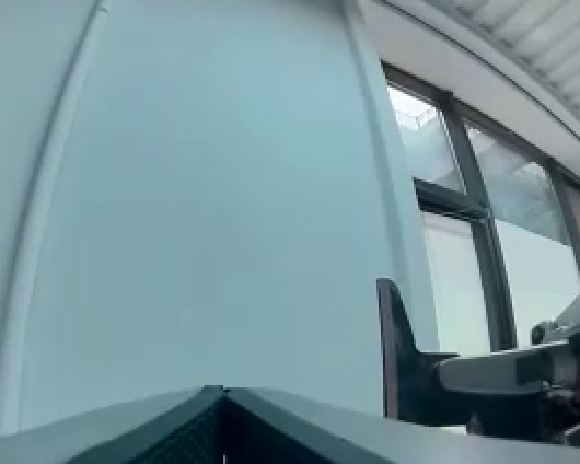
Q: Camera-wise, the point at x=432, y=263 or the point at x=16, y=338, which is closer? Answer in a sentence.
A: The closer one is the point at x=16, y=338.
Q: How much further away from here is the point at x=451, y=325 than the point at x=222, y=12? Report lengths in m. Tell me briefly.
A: Something like 0.48 metres.
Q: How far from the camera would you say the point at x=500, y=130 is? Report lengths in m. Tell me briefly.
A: About 2.36 metres from the camera.
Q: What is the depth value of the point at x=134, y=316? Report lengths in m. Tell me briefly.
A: Around 0.56 metres.
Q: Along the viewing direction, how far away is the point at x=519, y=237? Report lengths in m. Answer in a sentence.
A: The camera is 2.03 metres from the point at x=519, y=237.
